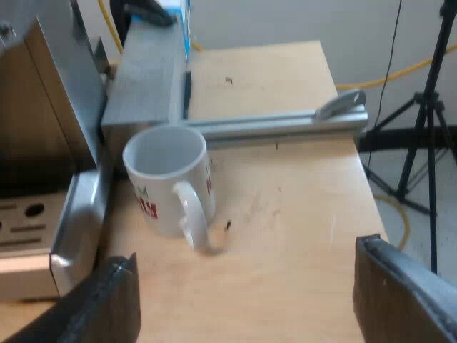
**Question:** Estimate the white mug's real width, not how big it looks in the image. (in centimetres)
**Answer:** 7.5

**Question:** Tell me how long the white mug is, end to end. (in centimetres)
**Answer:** 11.6

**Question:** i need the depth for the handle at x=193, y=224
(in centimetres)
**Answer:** 39.8

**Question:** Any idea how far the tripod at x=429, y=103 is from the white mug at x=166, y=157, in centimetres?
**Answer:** 96.3

